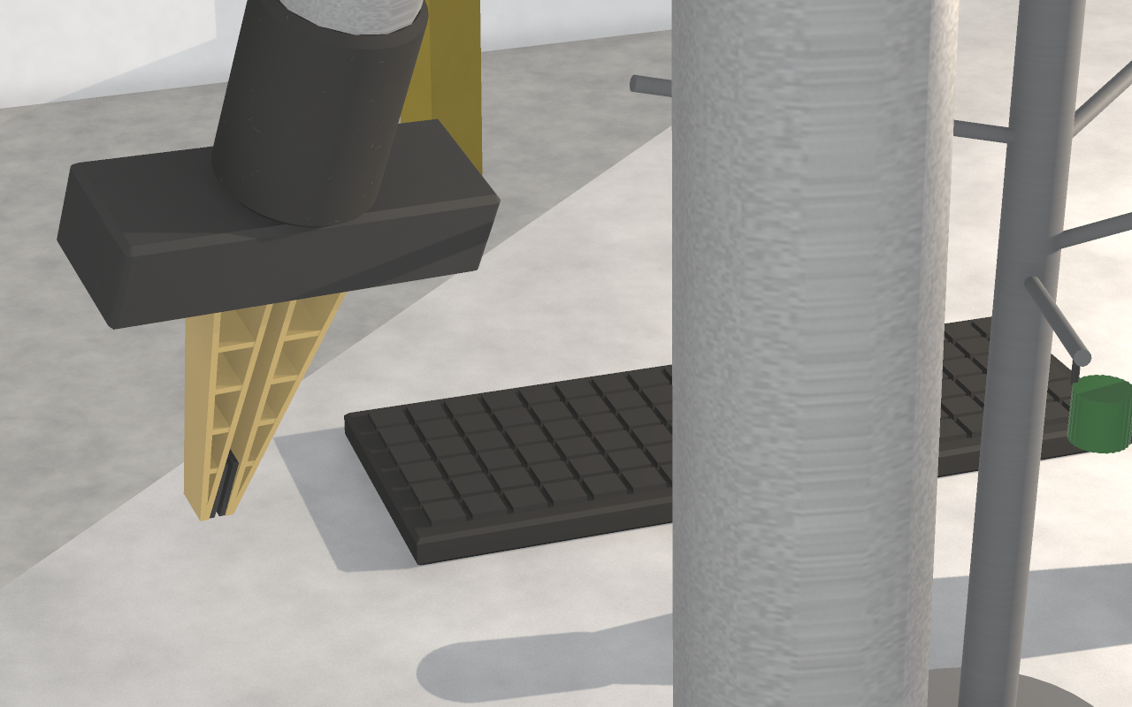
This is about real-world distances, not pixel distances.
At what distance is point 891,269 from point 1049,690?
588mm

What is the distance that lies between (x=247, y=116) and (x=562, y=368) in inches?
19.71

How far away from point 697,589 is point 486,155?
2.841 meters

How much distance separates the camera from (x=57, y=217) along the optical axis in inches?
121.44

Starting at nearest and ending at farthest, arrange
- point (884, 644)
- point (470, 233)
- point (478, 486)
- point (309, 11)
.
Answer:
point (884, 644)
point (309, 11)
point (470, 233)
point (478, 486)

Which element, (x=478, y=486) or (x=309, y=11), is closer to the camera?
(x=309, y=11)

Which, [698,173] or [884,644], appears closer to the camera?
[698,173]

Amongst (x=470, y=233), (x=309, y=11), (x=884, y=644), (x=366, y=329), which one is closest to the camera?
(x=884, y=644)

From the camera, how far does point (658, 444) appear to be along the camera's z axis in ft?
3.799

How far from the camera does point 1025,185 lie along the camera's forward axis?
830 millimetres

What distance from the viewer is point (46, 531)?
238.4 centimetres

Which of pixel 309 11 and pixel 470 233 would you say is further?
pixel 470 233

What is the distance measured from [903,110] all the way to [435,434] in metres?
0.763

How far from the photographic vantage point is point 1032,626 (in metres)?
1.045

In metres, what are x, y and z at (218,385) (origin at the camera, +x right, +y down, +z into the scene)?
(-0.121, 0.011, 0.860)

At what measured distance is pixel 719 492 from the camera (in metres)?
0.445

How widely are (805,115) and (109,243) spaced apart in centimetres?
41.3

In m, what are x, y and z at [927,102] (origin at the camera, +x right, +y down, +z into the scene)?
(0.061, -0.042, 0.416)

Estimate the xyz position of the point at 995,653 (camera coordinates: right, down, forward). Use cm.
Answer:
(15.9, 11.1, 91.1)

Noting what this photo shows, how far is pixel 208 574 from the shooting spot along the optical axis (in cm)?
108.1

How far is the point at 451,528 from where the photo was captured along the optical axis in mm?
1090

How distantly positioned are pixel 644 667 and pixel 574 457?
15.6cm

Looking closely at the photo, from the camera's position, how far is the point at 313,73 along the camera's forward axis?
2.494ft
